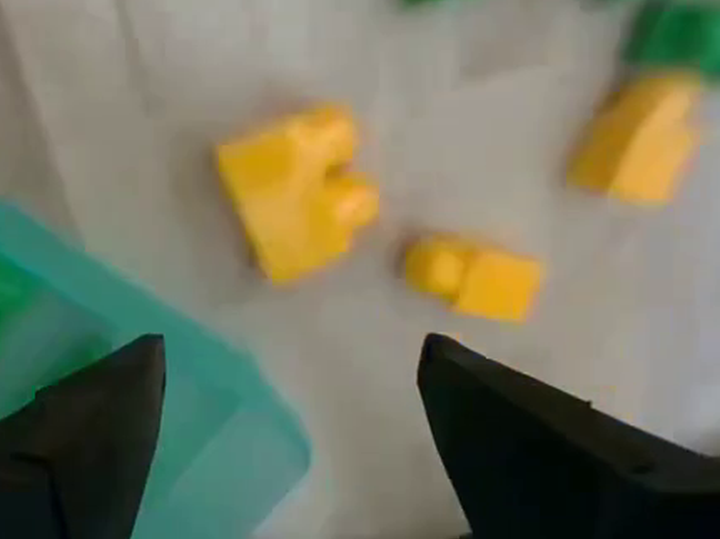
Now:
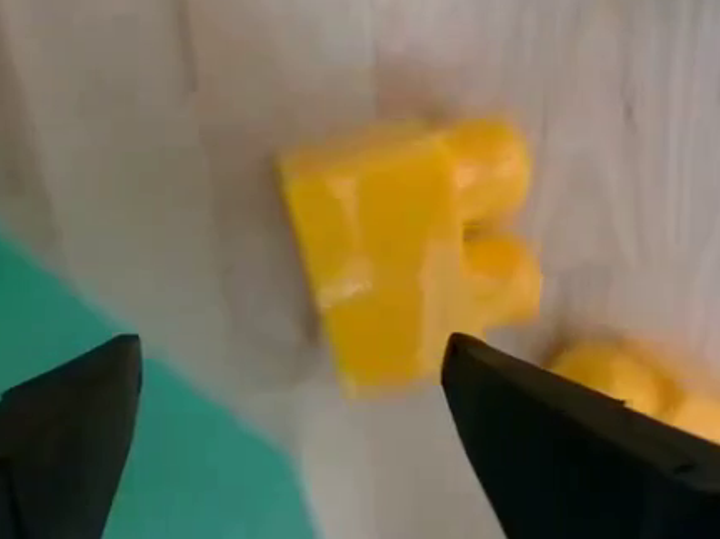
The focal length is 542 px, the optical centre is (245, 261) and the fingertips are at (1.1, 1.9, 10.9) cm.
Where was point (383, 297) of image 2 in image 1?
[290, 230]
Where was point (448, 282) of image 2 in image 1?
[324, 211]
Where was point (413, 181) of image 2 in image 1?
[293, 153]
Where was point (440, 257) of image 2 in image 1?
[316, 198]
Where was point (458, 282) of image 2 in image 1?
[329, 209]
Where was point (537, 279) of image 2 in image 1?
[375, 197]
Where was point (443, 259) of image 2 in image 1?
[318, 199]
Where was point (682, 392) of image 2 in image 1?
[483, 257]
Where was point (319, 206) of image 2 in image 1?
[251, 182]
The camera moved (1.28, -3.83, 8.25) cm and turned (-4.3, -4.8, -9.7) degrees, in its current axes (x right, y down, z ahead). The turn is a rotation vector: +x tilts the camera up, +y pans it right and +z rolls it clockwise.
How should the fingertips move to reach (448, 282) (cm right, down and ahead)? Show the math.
Match in image 1: (324, 211)
Lens distortion: small
Without the rotation = (324, 211) rotated by (4.3, 4.8, 9.7) degrees = (383, 187)
Shift in y = 187 - 282 = -95 px
Pixels from centre = 187 - 261 = -74 px
Depth = (focal length × move down - pixels from centre × move ahead) / shift = (542 × (-3.83) - (-74) × 8.25) / (-95) = (-2075.86 - (-610.5)) / (-95) = -1465.36 / (-95) = 15.4 cm
Right of the camera = (x - centre x) × depth / focal length = (448 - 245) × 15.4 / 542 = 5.8 cm
Down from the camera = (y - centre y) × depth / focal length = (282 - 261) × 15.4 / 542 = 0.6 cm
From the fingertips = (right, down, depth) - fingertips = (5.8, 0.6, 15.4) - (1.1, 1.9, 10.9) = (4.7, -1.3, 4.5) cm
Between the fingers? no
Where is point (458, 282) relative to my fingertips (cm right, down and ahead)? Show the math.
Match in image 1: (329, 209)
Lens distortion: small
Without the rotation = (329, 209) rotated by (4.3, 4.8, 9.7) degrees = (388, 186)
Shift in y = 186 - 282 = -96 px
Pixels from centre = 186 - 261 = -75 px
Depth = (focal length × move down - pixels from centre × move ahead) / shift = (542 × (-3.83) - (-75) × 8.25) / (-96) = (-2075.86 - (-618.75)) / (-96) = -1457.11 / (-96) = 15.2 cm
Right of the camera = (x - centre x) × depth / focal length = (458 - 245) × 15.2 / 542 = 6.0 cm
Down from the camera = (y - centre y) × depth / focal length = (282 - 261) × 15.2 / 542 = 0.6 cm
From the fingertips = (right, down, depth) - fingertips = (6.0, 0.6, 15.2) - (1.1, 1.9, 10.9) = (4.9, -1.3, 4.3) cm
Between the fingers? no
